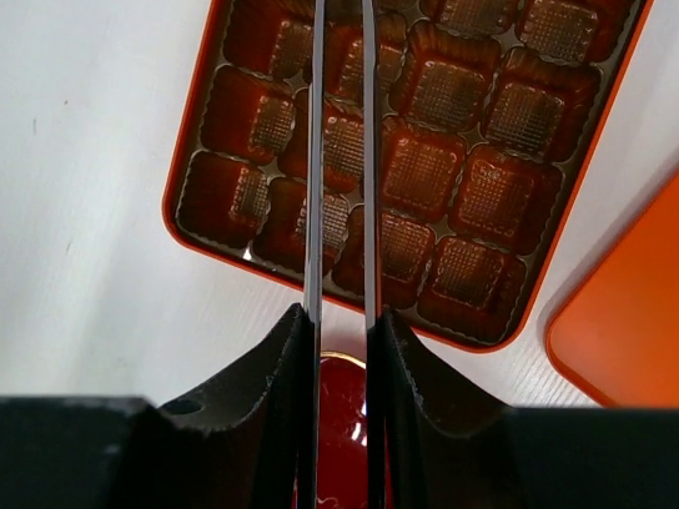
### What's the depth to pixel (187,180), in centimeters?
Somewhere near 24.6 cm.

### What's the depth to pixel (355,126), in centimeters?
Somewhere near 26.8 cm.

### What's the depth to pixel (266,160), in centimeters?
Somewhere near 27.2 cm.

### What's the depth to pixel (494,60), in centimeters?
Somewhere near 22.5 cm.

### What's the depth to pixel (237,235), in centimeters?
Somewhere near 25.6 cm.

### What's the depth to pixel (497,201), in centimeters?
Somewhere near 25.6 cm.

